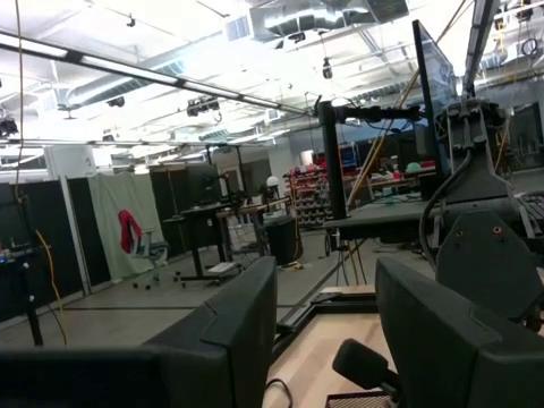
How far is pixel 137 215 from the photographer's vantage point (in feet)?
15.951

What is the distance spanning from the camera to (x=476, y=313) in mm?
67

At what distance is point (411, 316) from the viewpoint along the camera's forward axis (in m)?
0.077

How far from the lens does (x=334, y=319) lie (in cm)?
78.0

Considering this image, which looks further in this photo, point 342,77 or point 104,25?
point 342,77

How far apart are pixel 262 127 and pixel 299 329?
490.7 centimetres

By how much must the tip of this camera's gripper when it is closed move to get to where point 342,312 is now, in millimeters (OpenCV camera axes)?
(142, 222, 701)

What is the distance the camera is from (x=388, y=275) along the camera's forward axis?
9.1 cm

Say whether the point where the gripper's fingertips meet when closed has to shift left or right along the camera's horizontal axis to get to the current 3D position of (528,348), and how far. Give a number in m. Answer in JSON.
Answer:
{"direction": "right", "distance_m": 0.023}

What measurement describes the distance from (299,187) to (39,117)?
132.32 inches

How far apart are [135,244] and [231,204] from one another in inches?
53.12

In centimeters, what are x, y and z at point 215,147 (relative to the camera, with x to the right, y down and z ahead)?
(-78.3, -79.0, 524.5)

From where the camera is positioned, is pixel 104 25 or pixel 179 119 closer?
pixel 104 25

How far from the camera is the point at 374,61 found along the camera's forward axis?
15.779ft

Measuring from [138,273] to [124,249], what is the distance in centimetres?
36.6

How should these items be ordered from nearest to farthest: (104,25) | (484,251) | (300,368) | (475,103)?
(484,251)
(475,103)
(300,368)
(104,25)

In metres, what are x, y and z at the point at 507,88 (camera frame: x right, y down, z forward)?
(3.004, -1.470, 4.493)

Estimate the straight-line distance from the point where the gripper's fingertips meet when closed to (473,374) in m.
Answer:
0.056

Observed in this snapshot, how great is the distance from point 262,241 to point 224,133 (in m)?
1.903

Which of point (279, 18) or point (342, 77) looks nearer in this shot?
point (279, 18)

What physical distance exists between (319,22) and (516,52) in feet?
8.899

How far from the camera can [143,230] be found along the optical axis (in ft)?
15.897

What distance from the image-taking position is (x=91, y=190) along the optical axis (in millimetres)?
4657

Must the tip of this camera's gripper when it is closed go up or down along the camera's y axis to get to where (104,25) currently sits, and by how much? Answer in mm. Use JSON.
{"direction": "up", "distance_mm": 1713}

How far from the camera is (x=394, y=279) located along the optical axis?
0.281 ft

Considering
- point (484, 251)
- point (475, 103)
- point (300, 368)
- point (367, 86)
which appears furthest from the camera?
point (367, 86)

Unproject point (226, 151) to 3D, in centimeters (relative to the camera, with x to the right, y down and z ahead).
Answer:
(-63.8, -74.1, 523.2)
